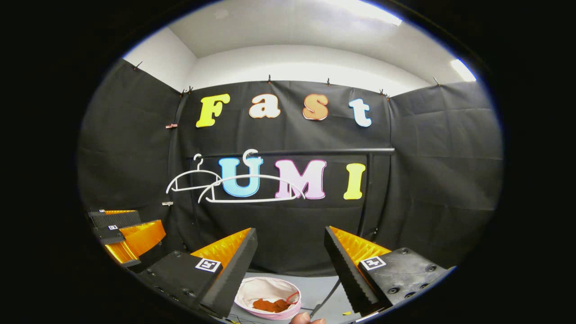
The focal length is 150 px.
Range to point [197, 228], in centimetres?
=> 92.9 cm
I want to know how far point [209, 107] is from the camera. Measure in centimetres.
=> 98.0 cm
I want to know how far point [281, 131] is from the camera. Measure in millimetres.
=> 1026 mm
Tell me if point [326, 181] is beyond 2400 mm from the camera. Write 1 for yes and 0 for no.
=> 0
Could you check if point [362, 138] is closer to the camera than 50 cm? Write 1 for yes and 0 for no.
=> 0
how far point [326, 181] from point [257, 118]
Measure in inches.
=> 29.1 in
